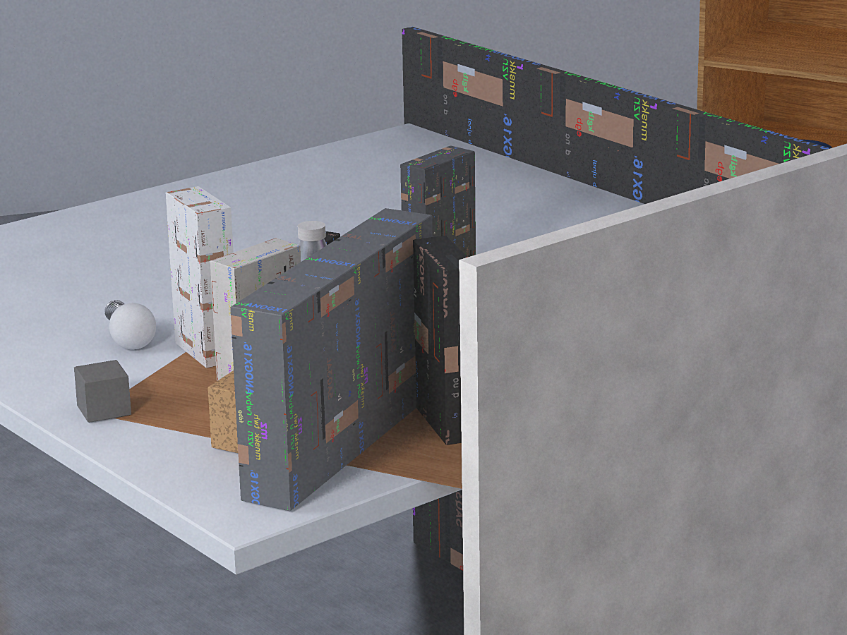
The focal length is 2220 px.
Query: distance camera the bulb located at (130, 324)
Answer in m. Round it. Return JSON.
Result: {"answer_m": 2.5}
Query: How far off is the box located at (325, 359) from the bulb located at (130, 324)? Answer in m. Round it. Return JSON.
Result: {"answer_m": 0.4}
Query: I'd like the distance from the camera to pixel (219, 394). Answer in m. Round it. Return JSON.
Result: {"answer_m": 2.2}
Query: Looking at this photo, what's the depth of pixel (74, 229)? Answer in m. Round it. Return JSON.
Result: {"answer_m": 2.9}
Query: Estimate the camera's range to the box located at (325, 359). Answer in m. Round it. Return JSON.
Result: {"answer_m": 2.1}
Query: For this image, determine the depth of the cube located at (102, 391). Answer in m. Round it. Return JSON.
Result: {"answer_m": 2.3}
Query: What depth would a depth sensor at the camera report for pixel (412, 352)? Answer in m. Round it. Return JSON.
Result: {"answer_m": 2.3}
Query: When you look at this picture and think about how far things are from the camera, which would you say is nearer, pixel (666, 78) or pixel (337, 224)? Return JSON.
Result: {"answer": "pixel (337, 224)"}
